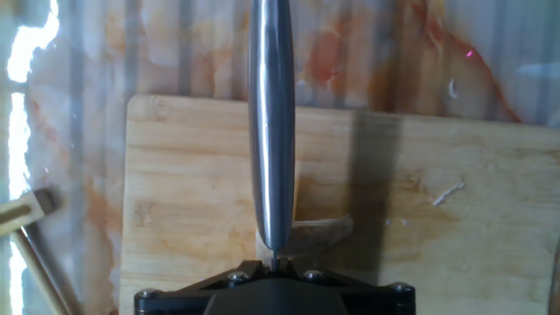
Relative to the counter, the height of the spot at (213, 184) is 1.7 centimeters.
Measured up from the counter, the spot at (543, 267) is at 1.6 centimeters.
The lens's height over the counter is 30.8 centimeters.
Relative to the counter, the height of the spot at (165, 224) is 1.7 centimeters.
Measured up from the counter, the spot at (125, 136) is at 0.0 centimeters.
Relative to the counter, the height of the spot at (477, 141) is 1.6 centimeters.
